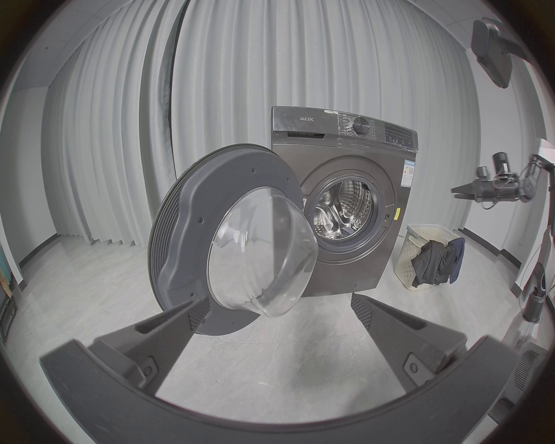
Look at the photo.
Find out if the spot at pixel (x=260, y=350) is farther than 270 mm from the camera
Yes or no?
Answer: Yes.
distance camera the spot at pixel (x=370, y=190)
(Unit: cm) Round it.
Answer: 53 cm.
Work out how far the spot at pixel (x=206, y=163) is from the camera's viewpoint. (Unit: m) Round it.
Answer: 0.20 m.
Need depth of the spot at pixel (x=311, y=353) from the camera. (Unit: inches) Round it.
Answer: 18 in.
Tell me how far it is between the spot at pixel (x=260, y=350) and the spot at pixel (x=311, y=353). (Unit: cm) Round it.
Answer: 20 cm.
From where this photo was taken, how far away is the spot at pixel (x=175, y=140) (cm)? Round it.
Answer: 82 cm.
